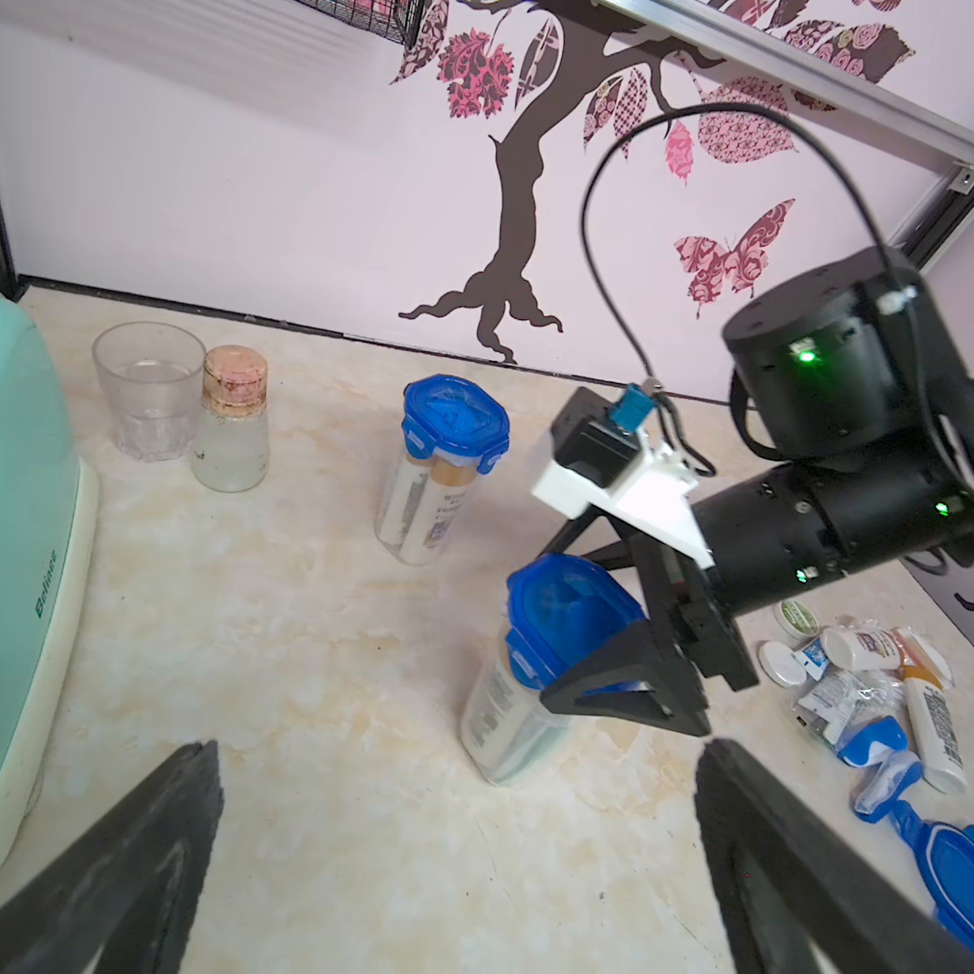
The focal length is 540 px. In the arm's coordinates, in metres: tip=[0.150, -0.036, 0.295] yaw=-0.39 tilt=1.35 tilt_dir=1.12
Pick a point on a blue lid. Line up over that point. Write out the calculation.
Blue lid: at (454, 417)
Where the gripper would land: below the picture
Offset right in the picture ≈ 0.041 m
Offset up in the picture ≈ 0.303 m
Picture right, in the arm's axes = (cos(yaw), sin(yaw)) = (cos(-0.39), sin(-0.39)) = (0.925, -0.380)
Picture up, in the arm's axes = (-sin(yaw), cos(yaw)) = (0.380, 0.925)
Move = offset right · picture right + offset up · picture up = 0.041 · (0.925, -0.380) + 0.303 · (0.380, 0.925) = (0.153, 0.265) m
New position = tip + move = (0.150, -0.036) + (0.153, 0.265) = (0.303, 0.229) m
Length of the move = √(0.153² + 0.265²) = 0.306 m
Already lined up (within 0.02 m)? 0.306 ≥ 0.02, so no
